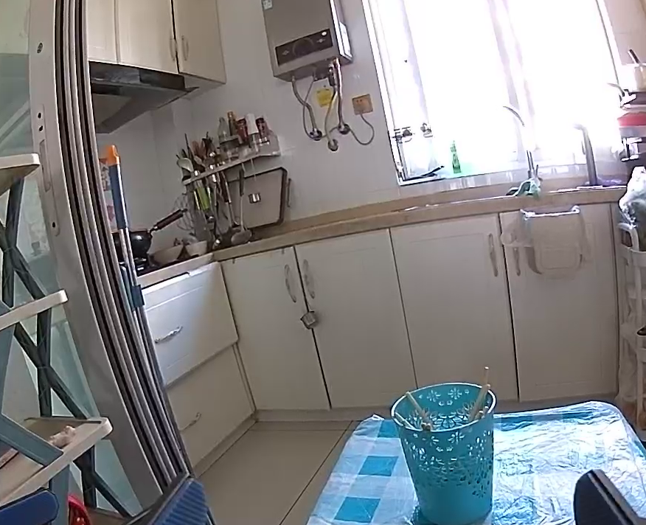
Could you work out the distance between the spot at pixel column 369, row 145 and the spot at pixel column 589, row 348 in metres? Leave out the unit.
1.3

What's farther from the viewpoint: the spot at pixel column 622, row 193 or the spot at pixel column 642, row 23?
spot at pixel column 642, row 23

Looking at this photo, is the spot at pixel column 589, row 348 farther from the camera than the spot at pixel column 335, row 29? Yes or no?
no

